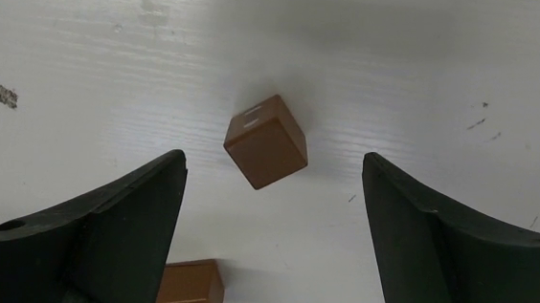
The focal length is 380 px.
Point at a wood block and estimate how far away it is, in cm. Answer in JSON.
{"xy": [264, 142], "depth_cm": 17.2}
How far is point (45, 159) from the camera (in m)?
0.209
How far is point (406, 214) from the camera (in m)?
0.092
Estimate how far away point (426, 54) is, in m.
0.187
